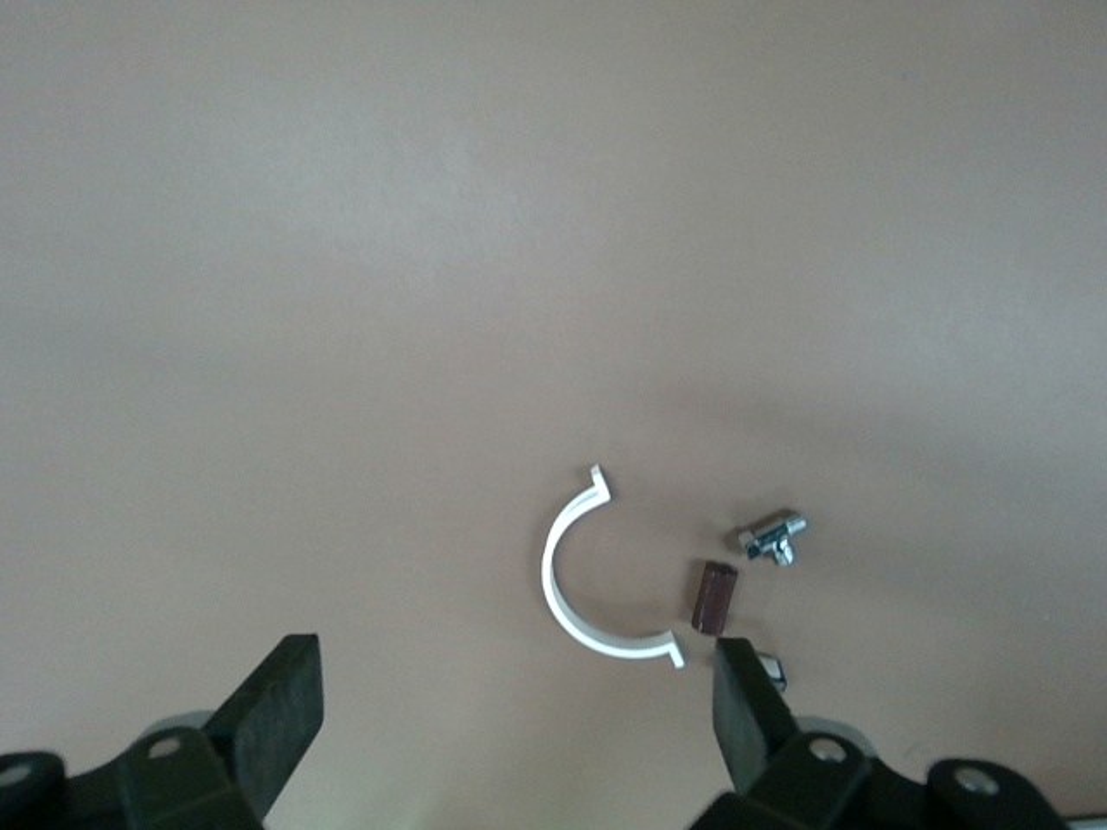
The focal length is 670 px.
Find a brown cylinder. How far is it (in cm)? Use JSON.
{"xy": [720, 578], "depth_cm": 58.9}
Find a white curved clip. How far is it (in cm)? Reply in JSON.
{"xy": [663, 644], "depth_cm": 61.2}
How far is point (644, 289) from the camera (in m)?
0.573
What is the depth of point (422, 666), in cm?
65.3
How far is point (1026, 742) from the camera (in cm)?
62.8
